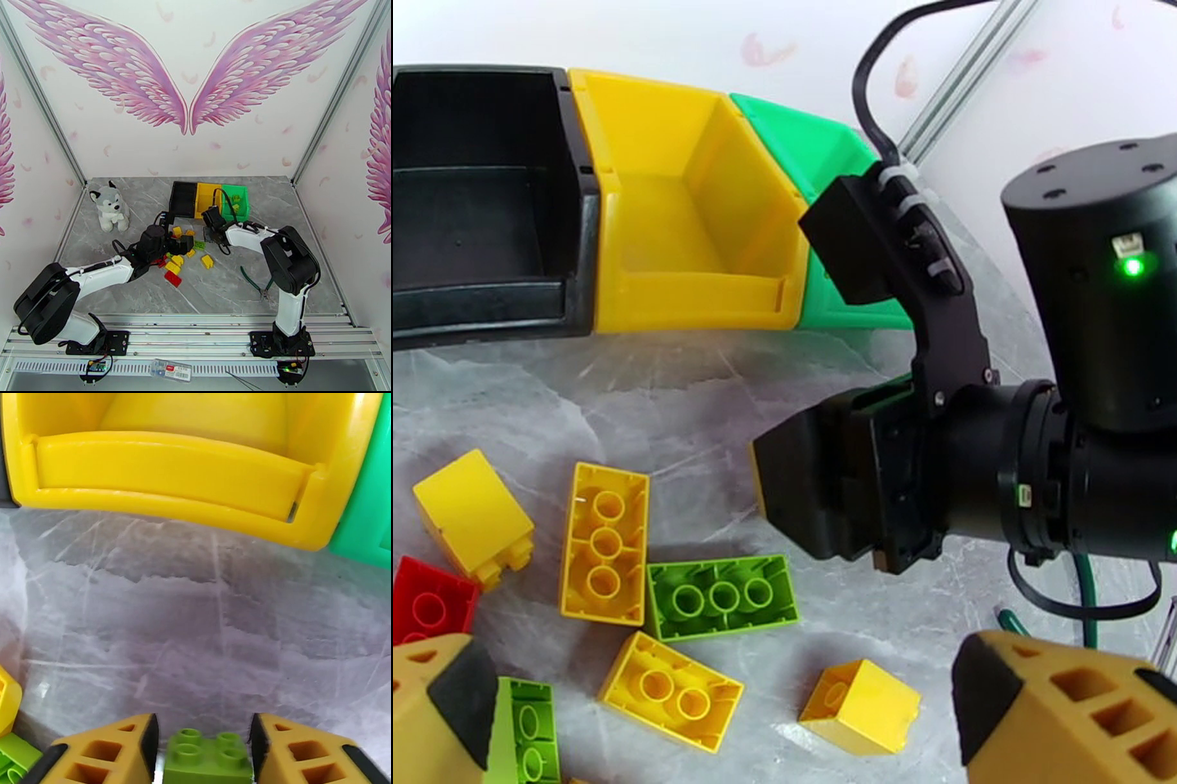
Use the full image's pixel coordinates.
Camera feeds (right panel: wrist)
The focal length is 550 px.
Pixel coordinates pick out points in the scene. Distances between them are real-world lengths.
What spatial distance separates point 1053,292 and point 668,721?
0.191 m

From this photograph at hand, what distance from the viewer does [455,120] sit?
0.839ft

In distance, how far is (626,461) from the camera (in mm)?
244

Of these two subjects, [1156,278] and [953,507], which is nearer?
[1156,278]

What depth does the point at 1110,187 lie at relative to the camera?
10.0 centimetres

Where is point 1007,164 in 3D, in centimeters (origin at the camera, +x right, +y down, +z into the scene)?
(30.0, -29.8, 62.1)

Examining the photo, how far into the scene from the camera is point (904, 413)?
180 millimetres

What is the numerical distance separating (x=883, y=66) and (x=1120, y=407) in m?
0.602

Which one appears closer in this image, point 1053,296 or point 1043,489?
point 1053,296

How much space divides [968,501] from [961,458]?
0.051 feet

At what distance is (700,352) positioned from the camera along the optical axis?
0.303 m

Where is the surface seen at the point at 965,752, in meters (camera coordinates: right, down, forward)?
(0.038, 0.070, 0.083)

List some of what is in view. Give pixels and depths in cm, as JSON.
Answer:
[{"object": "yellow brick", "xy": [605, 542], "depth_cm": 20.3}]

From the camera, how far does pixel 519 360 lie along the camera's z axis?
24.3 cm

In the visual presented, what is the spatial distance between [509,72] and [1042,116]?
24.09 inches

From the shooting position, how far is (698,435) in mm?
272

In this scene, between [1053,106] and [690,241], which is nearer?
[690,241]

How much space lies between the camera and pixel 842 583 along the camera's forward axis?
10.43 inches
